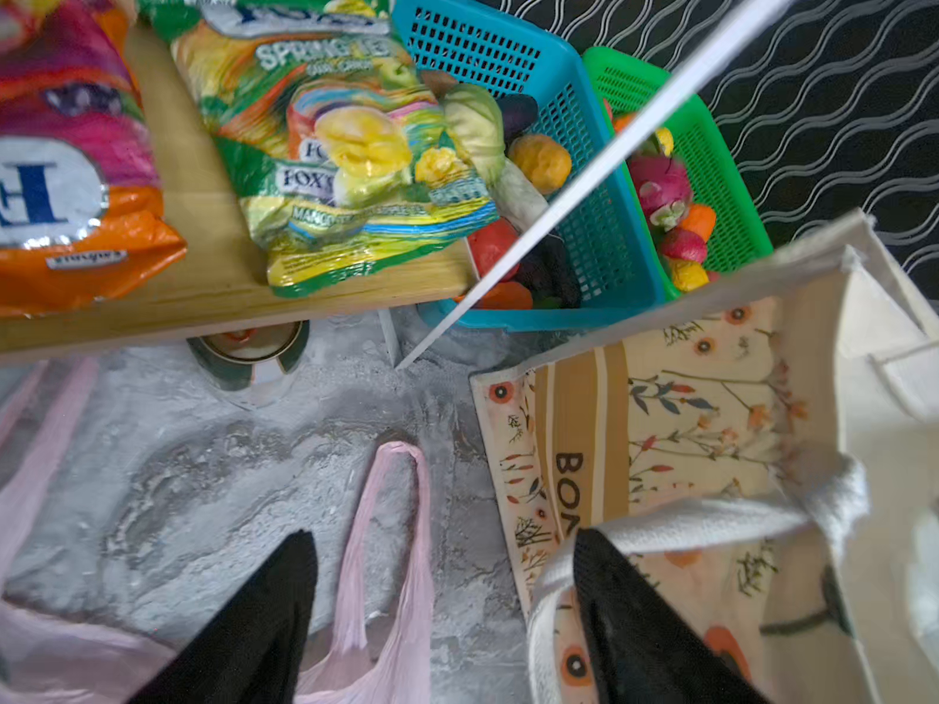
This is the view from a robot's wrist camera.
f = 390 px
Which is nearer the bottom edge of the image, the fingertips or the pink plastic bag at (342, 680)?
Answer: the pink plastic bag at (342, 680)
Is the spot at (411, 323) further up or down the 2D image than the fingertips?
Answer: up
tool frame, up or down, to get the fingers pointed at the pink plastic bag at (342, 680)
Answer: down
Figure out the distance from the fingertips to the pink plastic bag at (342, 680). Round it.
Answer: 25 cm
